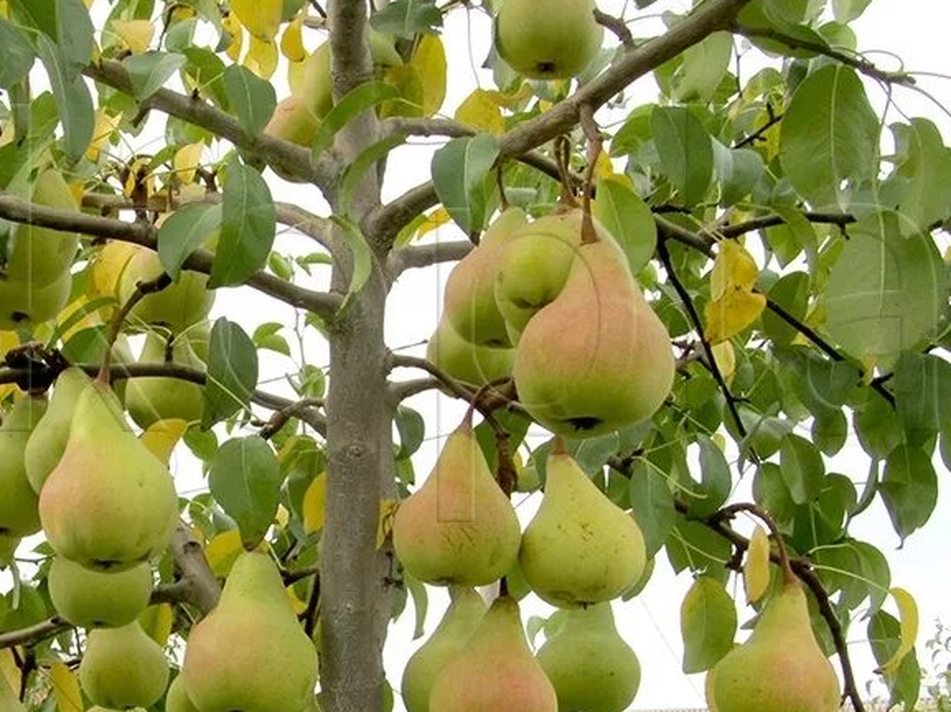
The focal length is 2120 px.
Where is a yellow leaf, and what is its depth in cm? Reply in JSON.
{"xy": [732, 294], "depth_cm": 149.3}
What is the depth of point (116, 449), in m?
1.33
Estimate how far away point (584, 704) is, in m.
1.52
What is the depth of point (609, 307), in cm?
124.6
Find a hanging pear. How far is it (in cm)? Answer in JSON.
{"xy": [594, 351], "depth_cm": 123.9}
